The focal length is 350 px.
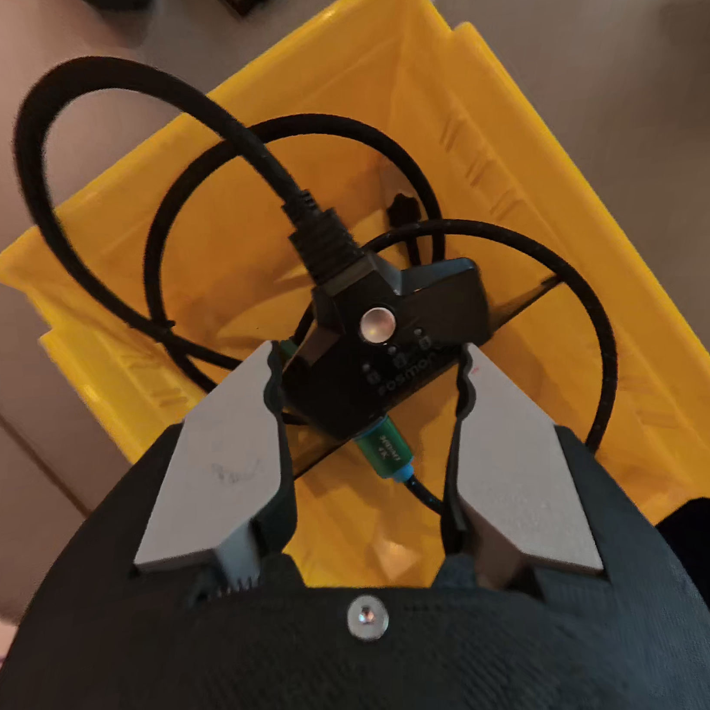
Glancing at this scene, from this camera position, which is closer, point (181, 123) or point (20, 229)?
point (181, 123)

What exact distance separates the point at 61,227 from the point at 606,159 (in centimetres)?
31.8

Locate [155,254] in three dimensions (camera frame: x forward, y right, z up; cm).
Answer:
(16.7, -9.0, 4.5)

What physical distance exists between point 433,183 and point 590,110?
5.40 inches

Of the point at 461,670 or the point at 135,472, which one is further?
the point at 135,472

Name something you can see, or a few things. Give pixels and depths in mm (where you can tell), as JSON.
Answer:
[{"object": "thick black cable", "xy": [133, 75]}, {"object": "green HDMI plug", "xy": [385, 452], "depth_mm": 156}, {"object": "yellow bin", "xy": [472, 116], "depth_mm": 165}, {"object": "black HDMI switch", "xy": [387, 332], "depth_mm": 138}]

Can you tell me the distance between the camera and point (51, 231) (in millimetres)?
139

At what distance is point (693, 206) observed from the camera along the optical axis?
24.0 cm

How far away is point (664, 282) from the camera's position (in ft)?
0.783

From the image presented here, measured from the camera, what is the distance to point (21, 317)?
0.824 ft

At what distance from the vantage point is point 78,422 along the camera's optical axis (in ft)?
0.807

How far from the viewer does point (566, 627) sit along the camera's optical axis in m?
0.045

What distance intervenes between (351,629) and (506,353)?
221mm

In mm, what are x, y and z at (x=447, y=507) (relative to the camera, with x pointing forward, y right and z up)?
(71, 20, -33)

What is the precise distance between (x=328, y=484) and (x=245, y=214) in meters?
0.176

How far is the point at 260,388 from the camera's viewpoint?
10.3 cm

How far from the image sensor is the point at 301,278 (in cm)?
24.3

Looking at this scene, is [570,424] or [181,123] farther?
[570,424]
